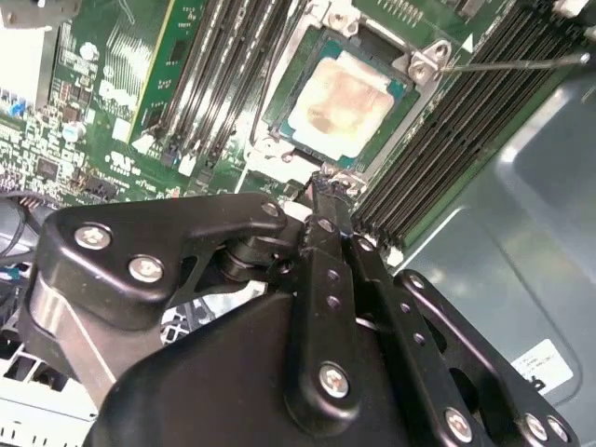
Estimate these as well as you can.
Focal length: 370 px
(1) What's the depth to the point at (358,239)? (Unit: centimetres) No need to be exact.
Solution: 13
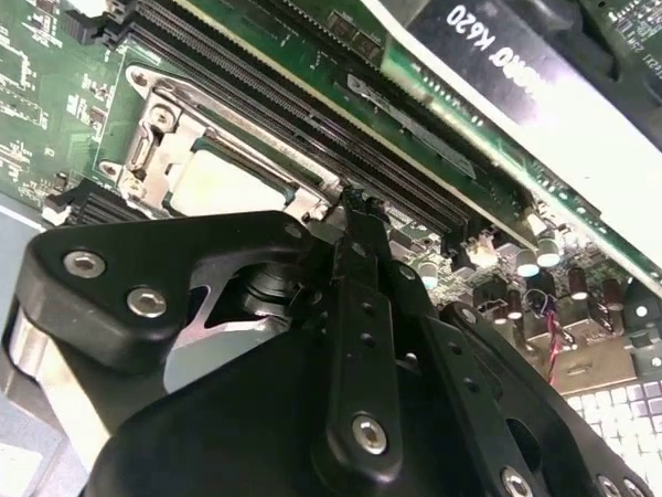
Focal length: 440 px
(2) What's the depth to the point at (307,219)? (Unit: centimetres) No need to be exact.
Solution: 18
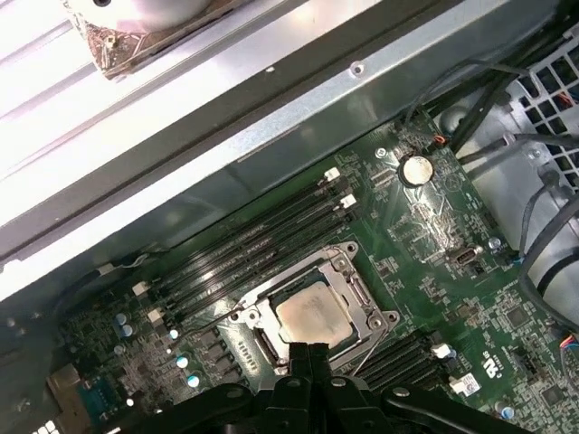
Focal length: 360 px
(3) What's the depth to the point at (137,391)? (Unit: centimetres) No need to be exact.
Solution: 25
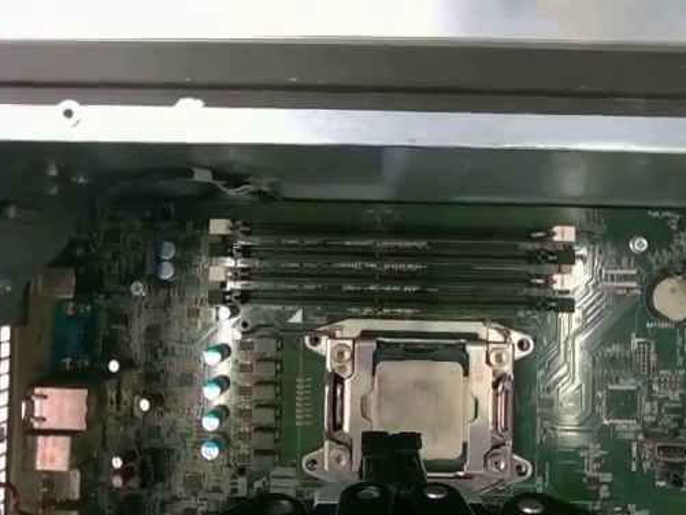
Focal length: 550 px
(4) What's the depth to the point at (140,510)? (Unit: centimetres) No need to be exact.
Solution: 25
